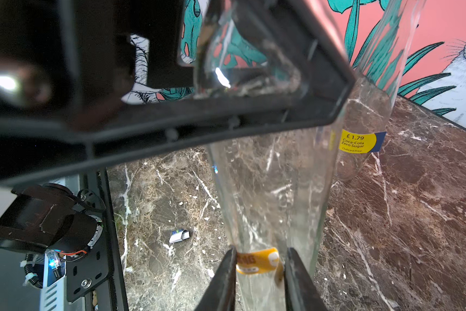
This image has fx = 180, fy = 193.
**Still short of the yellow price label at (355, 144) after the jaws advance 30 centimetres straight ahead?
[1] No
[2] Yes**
[1] No

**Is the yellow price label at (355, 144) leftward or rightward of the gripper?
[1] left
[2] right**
[2] right

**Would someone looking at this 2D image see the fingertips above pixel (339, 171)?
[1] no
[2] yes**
[1] no

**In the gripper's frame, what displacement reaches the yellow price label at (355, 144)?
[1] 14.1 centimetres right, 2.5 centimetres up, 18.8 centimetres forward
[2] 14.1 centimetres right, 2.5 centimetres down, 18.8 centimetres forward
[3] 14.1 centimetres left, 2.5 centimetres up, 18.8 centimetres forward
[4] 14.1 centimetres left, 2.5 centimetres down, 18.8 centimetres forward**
[2] 14.1 centimetres right, 2.5 centimetres down, 18.8 centimetres forward

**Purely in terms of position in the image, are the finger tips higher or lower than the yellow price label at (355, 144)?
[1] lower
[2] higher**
[1] lower

